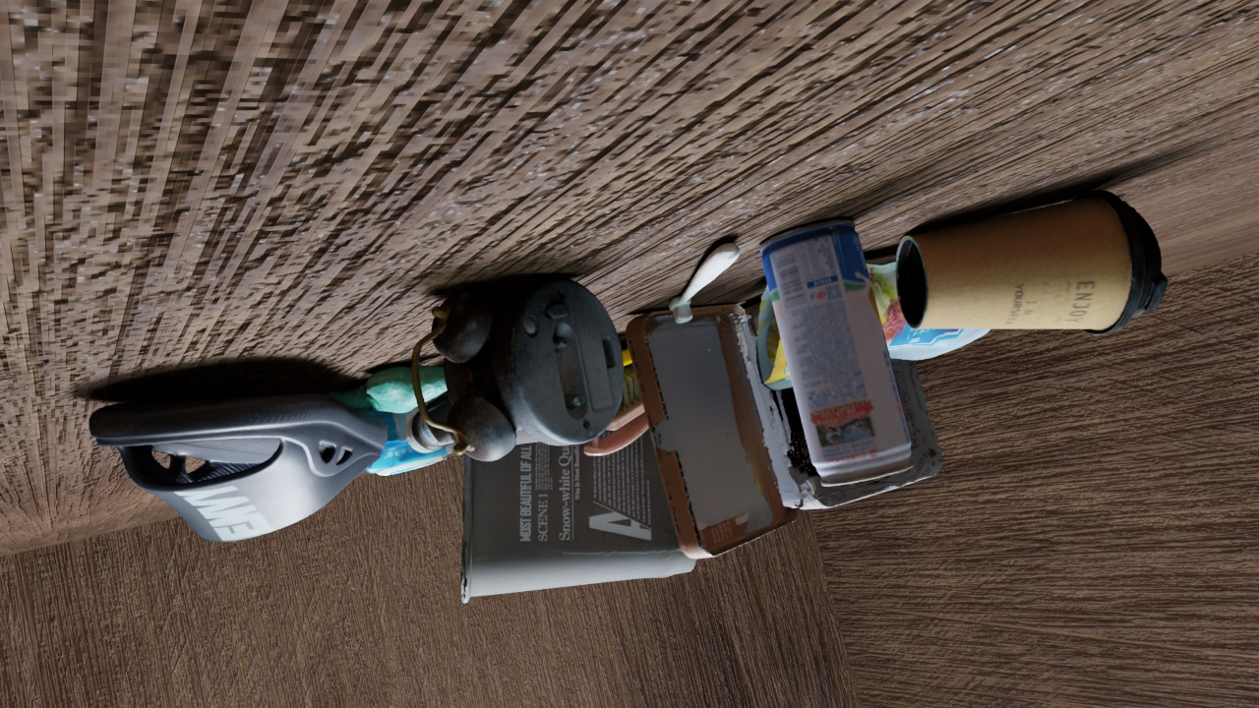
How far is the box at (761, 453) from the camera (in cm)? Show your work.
Edges: (652, 439), (917, 372)
Physical size parallel to the image plane ≈ 21.6 cm
Size in the image = √((917 - 652)² + (439 - 372)²) = 273 px
Focal length ≈ 900 px
Distance = focal length × physical size / size in the image = 900 × 21.6 / 273 = 71.2 cm
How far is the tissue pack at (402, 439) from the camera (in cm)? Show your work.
Edges: (366, 413), (451, 452)
Physical size parallel to the image plane ≈ 8.8 cm
Size in the image = √((451 - 366)² + (452 - 413)²) = 94 px
Distance = focal length × physical size / size in the image = 900 × 8.8 / 94 = 84.3 cm
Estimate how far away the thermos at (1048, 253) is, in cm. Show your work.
Edges: (901, 307), (1160, 249)
Physical size parallel to the image plane ≈ 16.9 cm
Size in the image = √((1160 - 901)² + (307 - 249)²) = 265 px
Distance = focal length × physical size / size in the image = 900 × 16.9 / 265 = 57.4 cm
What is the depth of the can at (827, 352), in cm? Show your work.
Edges: (803, 226), (869, 480)
Physical size parallel to the image plane ≈ 14.0 cm
Size in the image = √((869 - 803)² + (480 - 226)²) = 262 px
Distance = focal length × physical size / size in the image = 900 × 14.0 / 262 = 48.1 cm
